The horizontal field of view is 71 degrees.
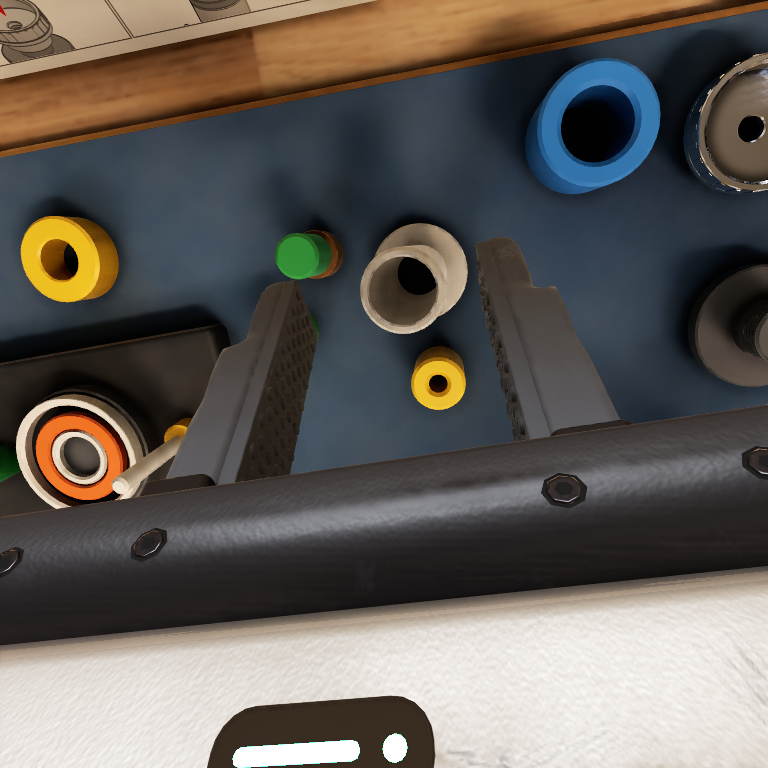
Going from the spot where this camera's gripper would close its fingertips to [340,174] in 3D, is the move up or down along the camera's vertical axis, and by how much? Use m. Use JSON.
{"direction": "up", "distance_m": 0.082}

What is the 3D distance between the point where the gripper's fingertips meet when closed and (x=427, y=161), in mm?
148

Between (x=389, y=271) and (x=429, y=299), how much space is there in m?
0.021

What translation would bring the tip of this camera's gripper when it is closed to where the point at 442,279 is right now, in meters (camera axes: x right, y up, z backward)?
(0.017, 0.008, -0.020)

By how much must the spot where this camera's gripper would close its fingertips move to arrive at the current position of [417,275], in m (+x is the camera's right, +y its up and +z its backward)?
(0.015, 0.030, -0.123)

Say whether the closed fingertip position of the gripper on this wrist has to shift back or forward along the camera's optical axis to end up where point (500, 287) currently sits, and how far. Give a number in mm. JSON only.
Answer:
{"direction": "back", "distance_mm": 30}

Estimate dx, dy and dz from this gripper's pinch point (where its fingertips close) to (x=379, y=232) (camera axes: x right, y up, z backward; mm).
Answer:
(-4, 54, -130)

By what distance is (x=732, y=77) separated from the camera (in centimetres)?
22.2

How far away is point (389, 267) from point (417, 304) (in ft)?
0.069

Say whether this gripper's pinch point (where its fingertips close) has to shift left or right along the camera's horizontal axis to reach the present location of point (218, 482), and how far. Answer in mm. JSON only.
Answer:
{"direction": "left", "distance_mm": 31}

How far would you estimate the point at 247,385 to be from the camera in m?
0.112

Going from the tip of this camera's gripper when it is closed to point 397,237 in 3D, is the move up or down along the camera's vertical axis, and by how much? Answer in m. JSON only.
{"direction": "up", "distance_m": 0.048}

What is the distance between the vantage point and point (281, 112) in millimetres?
271

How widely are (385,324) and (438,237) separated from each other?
11.0 centimetres

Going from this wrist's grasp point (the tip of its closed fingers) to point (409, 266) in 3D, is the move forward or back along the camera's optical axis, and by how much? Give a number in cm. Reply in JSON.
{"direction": "forward", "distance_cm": 12.3}

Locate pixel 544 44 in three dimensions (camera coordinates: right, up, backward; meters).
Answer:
(0.078, 0.165, -0.261)

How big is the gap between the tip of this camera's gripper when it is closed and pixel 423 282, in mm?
128

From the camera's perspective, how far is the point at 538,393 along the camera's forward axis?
0.294 feet

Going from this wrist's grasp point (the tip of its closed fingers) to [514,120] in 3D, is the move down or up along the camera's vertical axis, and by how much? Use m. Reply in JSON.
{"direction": "up", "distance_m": 0.102}

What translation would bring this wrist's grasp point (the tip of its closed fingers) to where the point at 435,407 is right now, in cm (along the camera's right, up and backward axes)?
(2.4, -3.8, -11.7)
